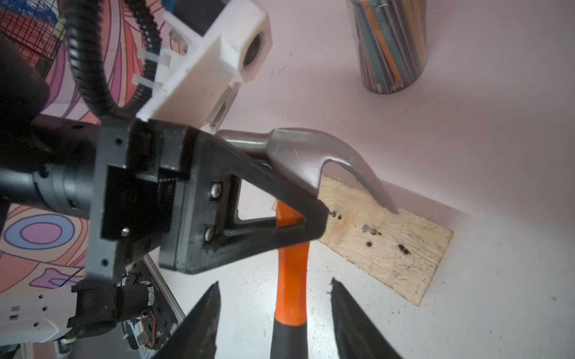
Q: How far past the fingertips, in the pointing direction, is the wooden board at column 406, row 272? In m, please.
A: ~0.085 m.
Q: Does the wooden board appear on the left or right relative to the tool tip?
A: Right.
